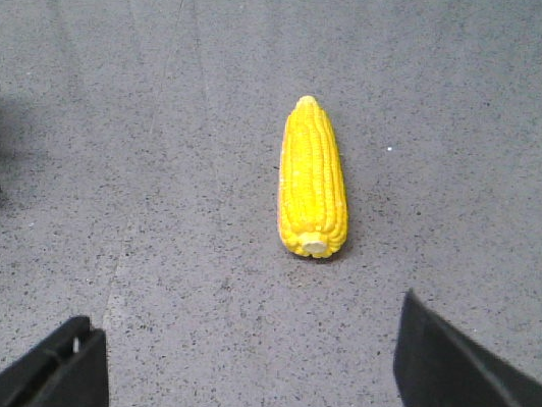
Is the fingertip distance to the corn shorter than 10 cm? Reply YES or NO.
NO
